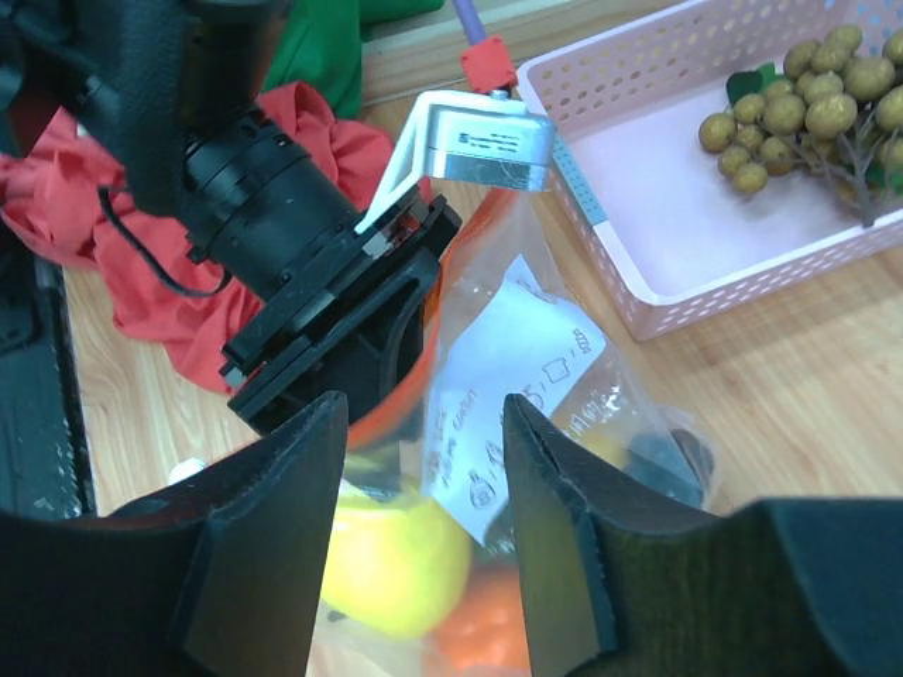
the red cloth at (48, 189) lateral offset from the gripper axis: 12.2 inches left.
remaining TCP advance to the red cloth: 11.2 inches.
